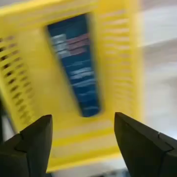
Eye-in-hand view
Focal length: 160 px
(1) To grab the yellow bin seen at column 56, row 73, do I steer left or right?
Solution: left
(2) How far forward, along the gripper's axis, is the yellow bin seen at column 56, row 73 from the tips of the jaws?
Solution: 3.1 in
